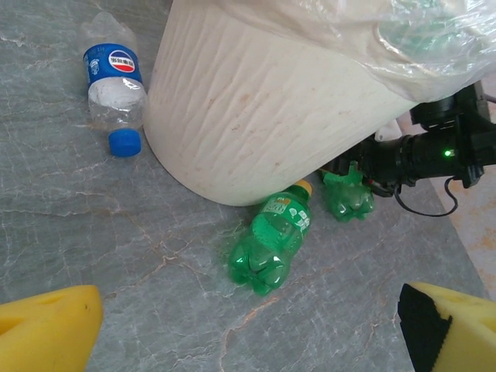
Operator: If the picture were gradually cropped from its left side, which of the blue cap located at x=125, y=141 or the green bottle located at x=260, y=257 would survive longer?
1) the green bottle 2) the blue cap
Robot: 1
Operator: If I tell a helper to swap the blue cap located at x=125, y=141 with the green bottle located at x=260, y=257, in which direction would they carry the blue cap located at x=125, y=141 across the image, left or right?
1) right 2) left
Robot: 1
